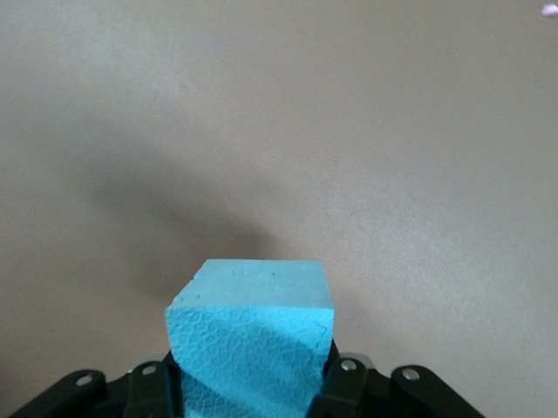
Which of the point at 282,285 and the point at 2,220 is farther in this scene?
the point at 2,220

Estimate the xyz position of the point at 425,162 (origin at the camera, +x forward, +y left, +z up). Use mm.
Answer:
(237, -101, 34)

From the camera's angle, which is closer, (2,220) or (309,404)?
(309,404)

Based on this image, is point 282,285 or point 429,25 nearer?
point 282,285

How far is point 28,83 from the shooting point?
0.24 m

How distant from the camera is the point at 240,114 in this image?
0.783 feet

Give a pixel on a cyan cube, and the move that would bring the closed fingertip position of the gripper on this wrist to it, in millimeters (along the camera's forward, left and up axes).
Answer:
(253, 336), offset (-55, -2, 19)

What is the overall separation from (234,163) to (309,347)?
0.514ft

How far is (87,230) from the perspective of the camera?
241 millimetres

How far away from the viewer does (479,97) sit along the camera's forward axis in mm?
236

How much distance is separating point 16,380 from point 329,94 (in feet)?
1.00

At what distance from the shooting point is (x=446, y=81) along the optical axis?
0.774 ft

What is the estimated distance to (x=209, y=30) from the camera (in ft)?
0.78

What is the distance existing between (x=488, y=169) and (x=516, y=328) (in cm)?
11.5

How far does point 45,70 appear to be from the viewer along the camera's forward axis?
0.24 meters

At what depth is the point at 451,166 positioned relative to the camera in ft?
0.78

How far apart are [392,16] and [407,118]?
7.3cm

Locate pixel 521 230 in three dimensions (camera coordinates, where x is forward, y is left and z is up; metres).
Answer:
(0.237, -0.170, -0.014)
